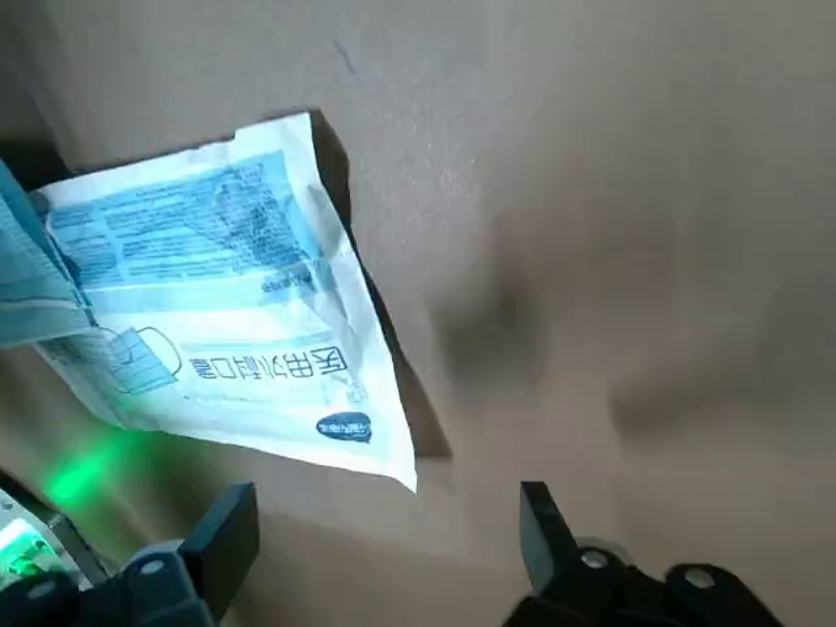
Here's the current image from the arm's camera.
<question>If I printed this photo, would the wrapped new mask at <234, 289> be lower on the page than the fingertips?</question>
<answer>no</answer>
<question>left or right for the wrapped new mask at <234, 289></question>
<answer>left</answer>
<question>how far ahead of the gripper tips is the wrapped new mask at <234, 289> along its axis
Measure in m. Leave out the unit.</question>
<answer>0.038</answer>
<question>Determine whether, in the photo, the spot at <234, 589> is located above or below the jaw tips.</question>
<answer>below</answer>
